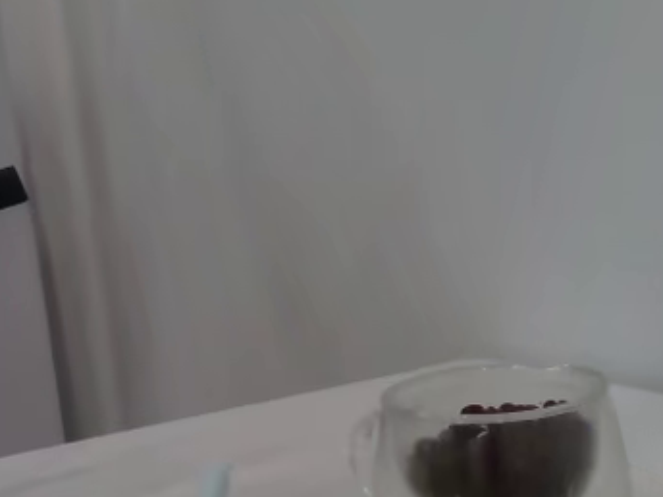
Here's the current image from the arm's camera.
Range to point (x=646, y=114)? about 66.3cm
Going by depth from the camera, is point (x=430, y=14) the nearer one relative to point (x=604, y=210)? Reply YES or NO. NO
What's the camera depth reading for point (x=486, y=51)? about 77.2cm
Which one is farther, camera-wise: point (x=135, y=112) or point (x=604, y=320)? point (x=135, y=112)
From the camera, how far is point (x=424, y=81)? about 83.0cm
